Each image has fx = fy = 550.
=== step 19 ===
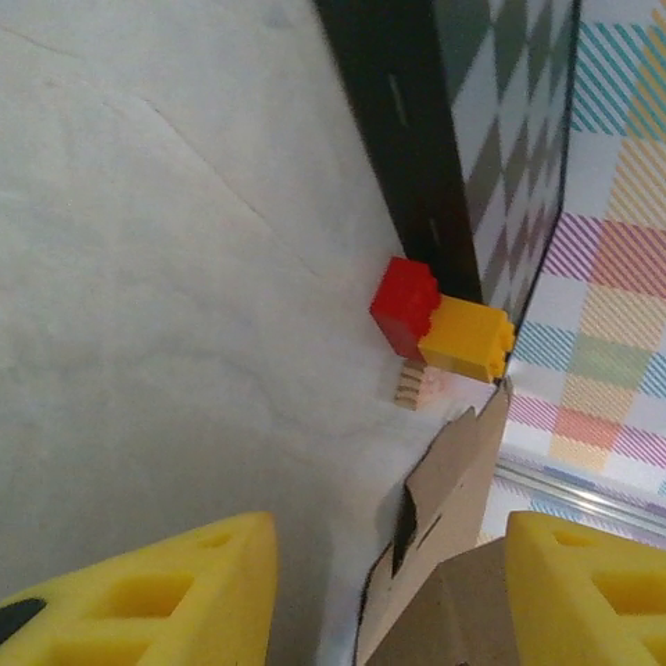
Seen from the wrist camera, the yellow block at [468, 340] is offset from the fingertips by 42 mm right.
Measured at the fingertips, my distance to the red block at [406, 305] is 178 mm.
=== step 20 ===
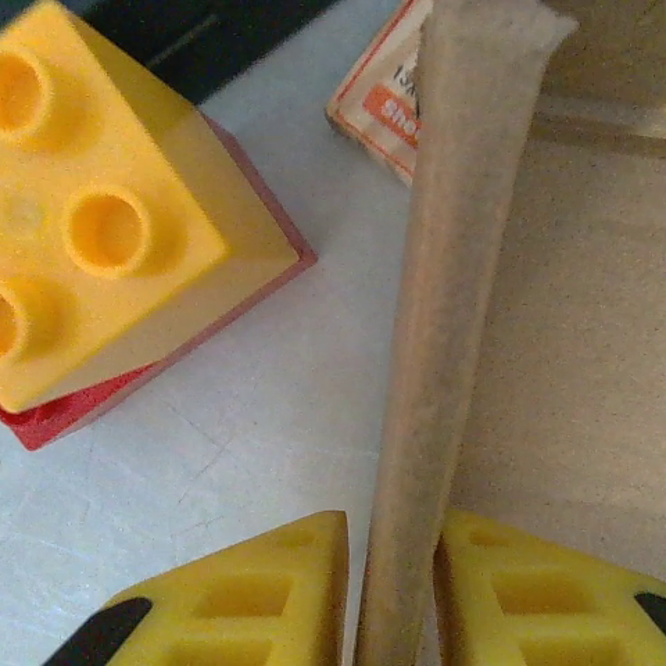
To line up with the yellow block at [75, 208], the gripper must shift left.
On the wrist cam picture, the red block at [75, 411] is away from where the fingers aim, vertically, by 15 mm up.
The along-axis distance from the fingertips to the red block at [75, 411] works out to 17 mm.
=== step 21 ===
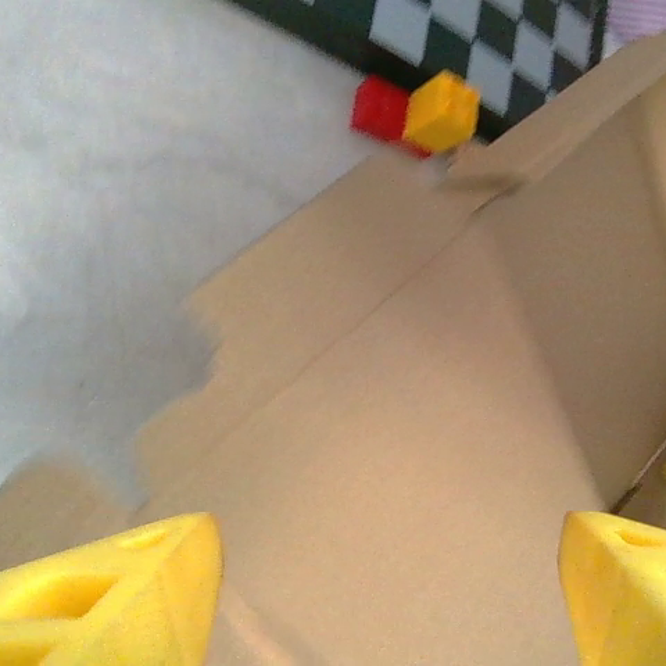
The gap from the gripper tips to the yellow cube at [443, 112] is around 312 mm.
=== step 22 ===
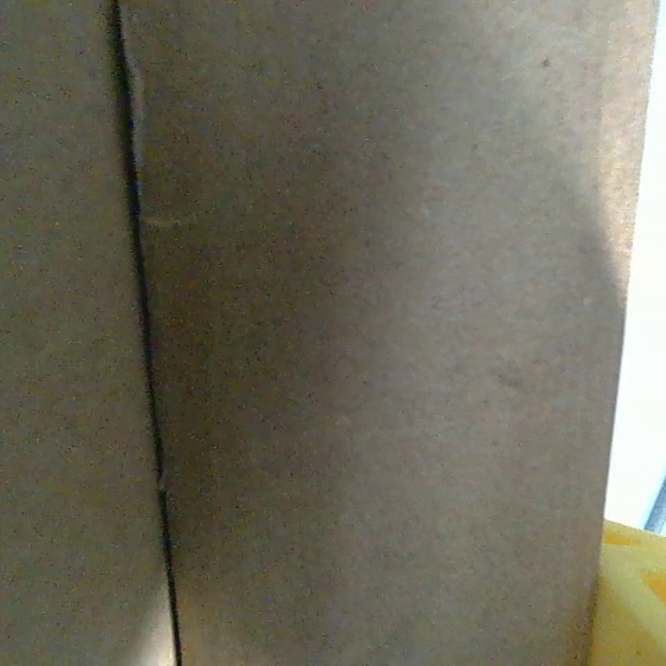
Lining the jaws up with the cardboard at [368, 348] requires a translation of 3 mm left and 48 mm up.
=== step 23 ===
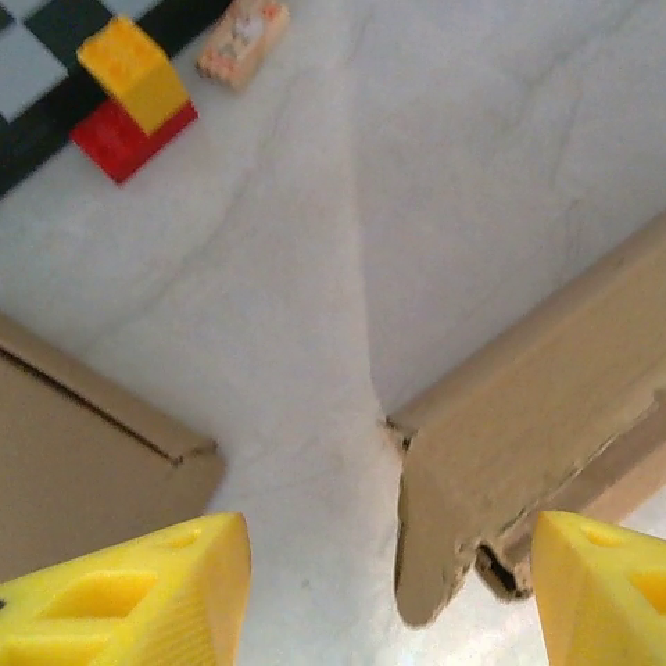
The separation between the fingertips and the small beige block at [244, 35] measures 324 mm.
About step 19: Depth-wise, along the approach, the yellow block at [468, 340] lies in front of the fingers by 184 mm.
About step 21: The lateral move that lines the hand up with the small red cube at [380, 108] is 4 mm left.
